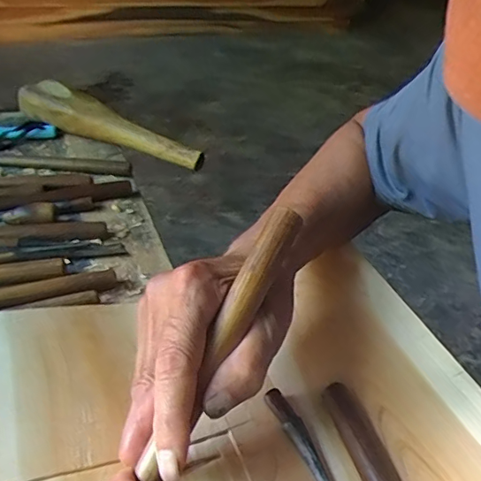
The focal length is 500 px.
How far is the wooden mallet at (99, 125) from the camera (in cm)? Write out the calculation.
Opposite edges: (18, 89), (203, 163)
True size ≈ 27.5 cm
Size in pixels = √((203 − 18)² + (163 − 89)²) = 199 px
Depth = focal length × true size ÷ size in pixels = 500 × 27.5 ÷ 199 = 69.1 cm
